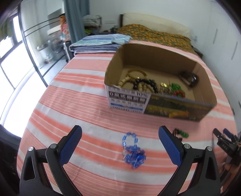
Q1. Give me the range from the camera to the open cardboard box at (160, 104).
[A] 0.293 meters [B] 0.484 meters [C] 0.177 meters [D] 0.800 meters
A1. C

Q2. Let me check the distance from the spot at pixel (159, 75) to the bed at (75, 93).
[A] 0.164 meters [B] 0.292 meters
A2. B

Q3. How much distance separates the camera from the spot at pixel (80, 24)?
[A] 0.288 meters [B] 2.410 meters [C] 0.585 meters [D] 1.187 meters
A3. D

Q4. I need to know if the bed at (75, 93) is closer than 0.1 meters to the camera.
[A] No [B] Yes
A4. A

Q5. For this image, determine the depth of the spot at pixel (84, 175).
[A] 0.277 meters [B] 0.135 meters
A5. B

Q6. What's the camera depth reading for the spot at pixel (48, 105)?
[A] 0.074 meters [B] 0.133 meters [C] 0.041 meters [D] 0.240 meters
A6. D

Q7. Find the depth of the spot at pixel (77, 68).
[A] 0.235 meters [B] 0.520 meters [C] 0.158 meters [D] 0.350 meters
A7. D

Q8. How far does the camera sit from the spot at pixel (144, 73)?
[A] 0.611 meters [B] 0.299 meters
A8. B

